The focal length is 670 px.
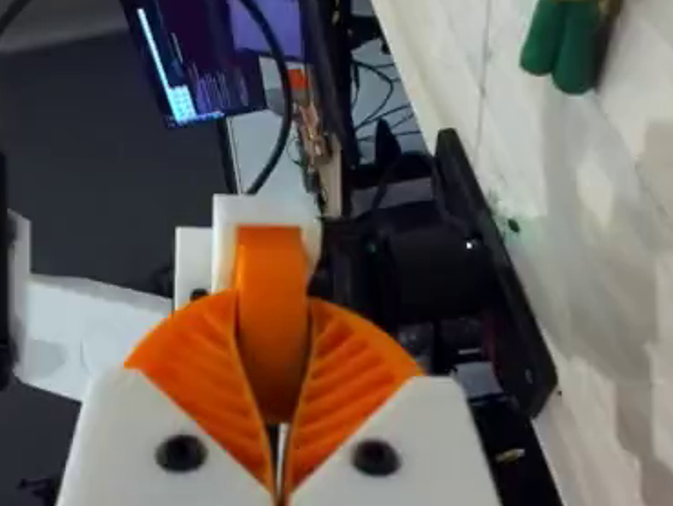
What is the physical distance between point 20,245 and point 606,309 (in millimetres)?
296

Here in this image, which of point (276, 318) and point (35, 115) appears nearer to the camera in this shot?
point (276, 318)

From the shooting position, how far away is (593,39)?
0.275 m

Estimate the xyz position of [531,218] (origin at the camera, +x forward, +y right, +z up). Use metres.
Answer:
(0.383, 0.106, 0.019)

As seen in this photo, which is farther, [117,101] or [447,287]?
[117,101]

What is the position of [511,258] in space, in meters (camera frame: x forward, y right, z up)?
(0.426, 0.107, -0.004)

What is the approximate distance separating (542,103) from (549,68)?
0.059 meters

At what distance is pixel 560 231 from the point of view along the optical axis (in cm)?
35.2

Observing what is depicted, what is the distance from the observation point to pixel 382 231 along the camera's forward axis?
458 millimetres

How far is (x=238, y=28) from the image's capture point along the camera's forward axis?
211.5 cm

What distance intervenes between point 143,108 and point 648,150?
3.922 meters

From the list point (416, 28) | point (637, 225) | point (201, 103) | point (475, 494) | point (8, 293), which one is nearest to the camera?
point (475, 494)

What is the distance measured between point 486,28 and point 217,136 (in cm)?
348.2

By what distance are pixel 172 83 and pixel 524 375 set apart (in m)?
2.213

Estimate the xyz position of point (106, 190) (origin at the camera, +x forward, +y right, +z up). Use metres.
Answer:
(3.615, -1.283, 0.348)

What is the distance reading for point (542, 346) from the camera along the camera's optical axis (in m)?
0.396

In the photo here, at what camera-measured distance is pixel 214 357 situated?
168 millimetres

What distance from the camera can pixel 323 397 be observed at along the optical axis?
165mm

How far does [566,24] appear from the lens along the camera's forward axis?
0.892 ft

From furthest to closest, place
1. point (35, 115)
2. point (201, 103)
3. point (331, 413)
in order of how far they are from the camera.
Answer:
point (35, 115) → point (201, 103) → point (331, 413)

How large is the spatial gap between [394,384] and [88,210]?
3641 millimetres

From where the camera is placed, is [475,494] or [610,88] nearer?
[475,494]

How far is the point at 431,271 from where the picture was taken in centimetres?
43.8
